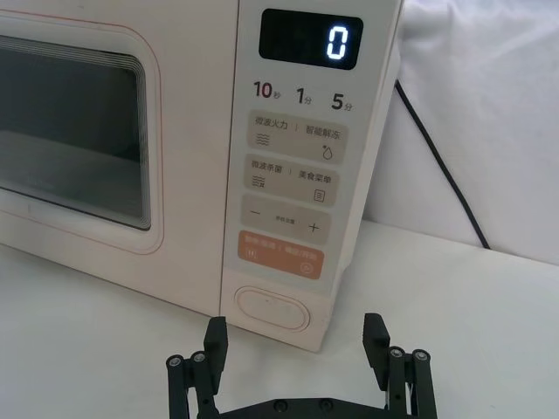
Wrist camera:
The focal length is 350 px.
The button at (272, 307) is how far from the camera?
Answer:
0.248 m.
